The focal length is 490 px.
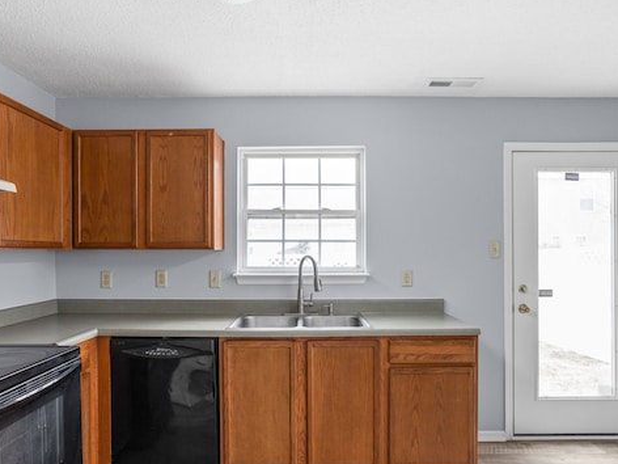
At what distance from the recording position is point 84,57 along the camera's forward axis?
8.58 feet

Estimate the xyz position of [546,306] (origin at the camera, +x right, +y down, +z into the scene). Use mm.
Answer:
(1566, 490, 3208)

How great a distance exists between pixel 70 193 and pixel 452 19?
227cm

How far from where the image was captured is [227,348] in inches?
100.0

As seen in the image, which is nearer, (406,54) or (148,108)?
(406,54)

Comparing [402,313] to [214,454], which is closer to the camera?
[214,454]

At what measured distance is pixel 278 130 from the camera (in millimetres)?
3255

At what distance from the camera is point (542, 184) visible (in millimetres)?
3238

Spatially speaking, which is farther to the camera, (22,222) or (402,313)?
(402,313)

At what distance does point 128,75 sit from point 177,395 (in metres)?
1.83

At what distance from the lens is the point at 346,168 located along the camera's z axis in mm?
3307

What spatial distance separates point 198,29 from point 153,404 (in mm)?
1884

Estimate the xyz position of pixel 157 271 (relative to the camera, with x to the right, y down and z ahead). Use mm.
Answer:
(-993, 264, 3198)

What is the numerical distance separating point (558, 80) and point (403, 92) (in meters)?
0.91

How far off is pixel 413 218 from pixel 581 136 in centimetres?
123

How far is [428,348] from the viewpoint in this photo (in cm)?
253

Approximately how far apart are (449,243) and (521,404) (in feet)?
3.79

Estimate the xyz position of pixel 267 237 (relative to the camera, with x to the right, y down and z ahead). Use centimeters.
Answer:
(-28, 4, 328)

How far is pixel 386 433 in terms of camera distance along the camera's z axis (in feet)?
8.29

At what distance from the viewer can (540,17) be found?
7.26 feet

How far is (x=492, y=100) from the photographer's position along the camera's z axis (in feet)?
10.7

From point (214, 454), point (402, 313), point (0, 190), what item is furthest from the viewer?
point (402, 313)

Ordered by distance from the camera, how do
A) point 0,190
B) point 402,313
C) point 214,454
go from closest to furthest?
point 0,190 → point 214,454 → point 402,313
